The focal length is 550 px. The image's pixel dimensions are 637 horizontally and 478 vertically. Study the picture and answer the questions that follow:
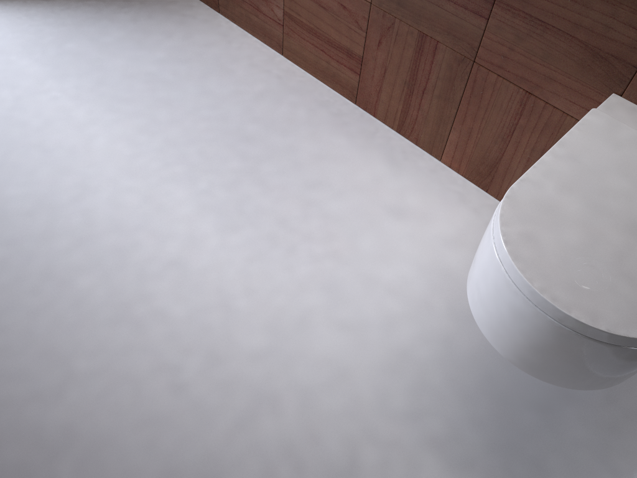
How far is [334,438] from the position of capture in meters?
1.04

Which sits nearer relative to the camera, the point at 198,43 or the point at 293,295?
the point at 293,295

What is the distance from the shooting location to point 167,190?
1.38m

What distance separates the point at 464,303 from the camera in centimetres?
124

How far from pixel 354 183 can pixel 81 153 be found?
0.72 metres

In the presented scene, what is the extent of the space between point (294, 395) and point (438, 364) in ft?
1.00

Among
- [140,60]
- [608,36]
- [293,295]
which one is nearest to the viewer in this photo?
[608,36]

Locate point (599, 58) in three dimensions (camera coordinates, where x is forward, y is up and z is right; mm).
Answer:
(1058, 346, 539)

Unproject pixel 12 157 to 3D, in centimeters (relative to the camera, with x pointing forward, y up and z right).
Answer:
(141, 21, -78)

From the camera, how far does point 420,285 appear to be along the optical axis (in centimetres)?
126

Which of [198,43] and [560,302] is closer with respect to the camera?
[560,302]

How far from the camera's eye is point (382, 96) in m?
1.54

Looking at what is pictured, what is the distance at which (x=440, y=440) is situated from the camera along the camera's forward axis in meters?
1.05

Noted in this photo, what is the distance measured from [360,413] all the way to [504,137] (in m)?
0.73

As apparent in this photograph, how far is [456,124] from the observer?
1.40m

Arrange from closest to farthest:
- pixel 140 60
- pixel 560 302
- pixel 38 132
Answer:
pixel 560 302 → pixel 38 132 → pixel 140 60

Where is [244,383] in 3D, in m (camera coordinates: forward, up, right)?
(1.09, -0.29, -0.15)

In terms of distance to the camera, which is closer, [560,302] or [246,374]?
[560,302]

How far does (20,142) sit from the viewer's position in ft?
4.74

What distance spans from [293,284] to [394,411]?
349mm

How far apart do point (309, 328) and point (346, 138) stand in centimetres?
61

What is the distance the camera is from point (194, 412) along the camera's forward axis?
105 cm

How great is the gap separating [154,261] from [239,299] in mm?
221
